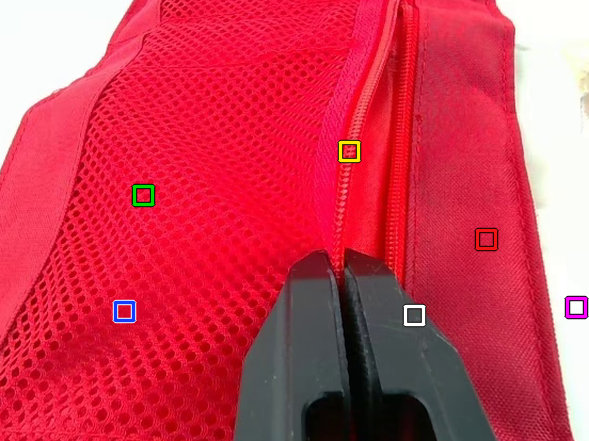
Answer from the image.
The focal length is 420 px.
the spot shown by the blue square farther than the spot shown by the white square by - 44 millimeters
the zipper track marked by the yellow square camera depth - 110 millimeters
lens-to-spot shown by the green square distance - 127 millimeters
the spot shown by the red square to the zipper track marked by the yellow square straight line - 45 millimeters
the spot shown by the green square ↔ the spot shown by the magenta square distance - 122 millimeters
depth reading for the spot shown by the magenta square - 104 millimeters
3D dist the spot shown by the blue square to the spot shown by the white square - 78 millimeters
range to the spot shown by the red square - 115 millimeters
